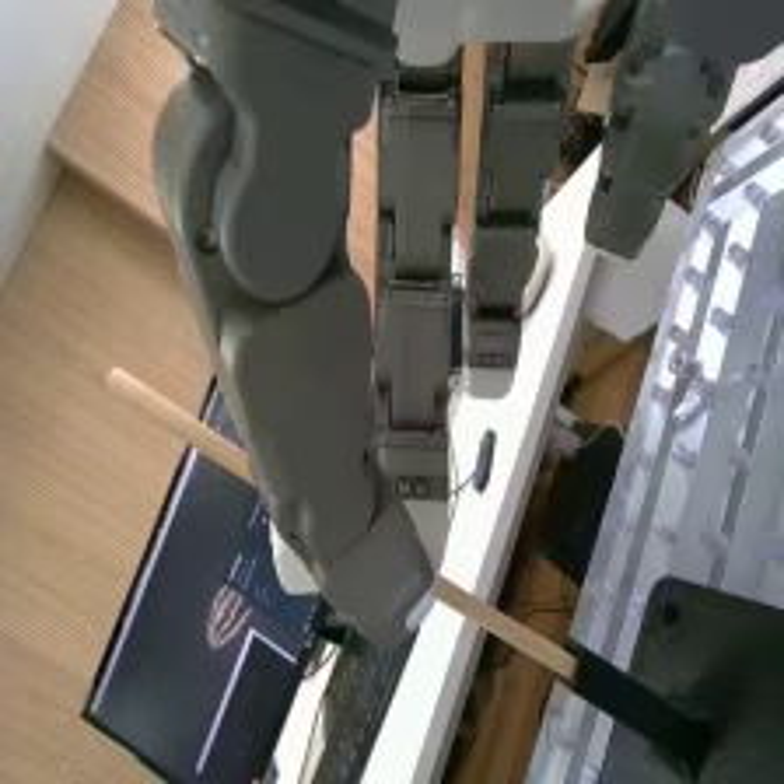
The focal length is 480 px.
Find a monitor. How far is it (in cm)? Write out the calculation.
Location: (201, 596)
Edges: (127, 595), (306, 666)
Span in the image = sqrt((306 - 127)^2 + (666 - 595)^2) = 193 px
Physical span: about 33.0 cm
Distance = focal length * physical span / span in the image = 480 * 33.0 / 193 = 82.1 cm
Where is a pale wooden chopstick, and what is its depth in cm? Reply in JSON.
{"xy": [498, 624], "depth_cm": 13.5}
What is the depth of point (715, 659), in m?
0.140
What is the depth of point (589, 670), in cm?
13.3
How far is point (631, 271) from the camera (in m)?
0.610
